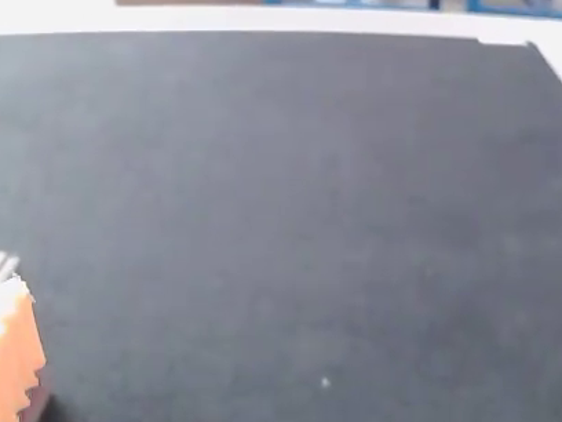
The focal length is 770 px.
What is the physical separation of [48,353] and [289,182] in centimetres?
25.4

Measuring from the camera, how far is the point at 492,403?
369mm

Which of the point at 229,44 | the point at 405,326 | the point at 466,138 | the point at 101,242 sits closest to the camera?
the point at 405,326

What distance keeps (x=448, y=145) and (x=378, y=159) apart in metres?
0.070

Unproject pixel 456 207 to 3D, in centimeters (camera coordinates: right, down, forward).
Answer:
(13.0, -0.2, 55.4)

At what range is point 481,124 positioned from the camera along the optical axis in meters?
0.690

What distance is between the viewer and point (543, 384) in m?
0.378

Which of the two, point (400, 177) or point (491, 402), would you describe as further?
point (400, 177)

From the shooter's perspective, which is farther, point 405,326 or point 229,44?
point 229,44

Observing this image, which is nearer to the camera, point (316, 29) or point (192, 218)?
point (192, 218)

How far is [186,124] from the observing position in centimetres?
69.4

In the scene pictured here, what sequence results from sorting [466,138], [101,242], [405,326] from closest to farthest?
[405,326] < [101,242] < [466,138]

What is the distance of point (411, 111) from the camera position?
0.720 m

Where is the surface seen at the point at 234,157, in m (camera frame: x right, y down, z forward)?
(-0.038, -0.044, 0.629)

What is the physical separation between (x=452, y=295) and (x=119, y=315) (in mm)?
202

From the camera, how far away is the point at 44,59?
884 mm

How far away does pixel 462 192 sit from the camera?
1.886 ft

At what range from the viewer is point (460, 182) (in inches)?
23.19

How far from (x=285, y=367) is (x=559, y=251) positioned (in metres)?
0.219

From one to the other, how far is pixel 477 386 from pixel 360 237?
0.536 feet

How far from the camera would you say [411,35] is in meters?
0.950

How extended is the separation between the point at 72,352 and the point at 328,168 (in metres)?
0.281

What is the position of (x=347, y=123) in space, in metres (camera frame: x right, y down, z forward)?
(0.061, -0.080, 0.692)
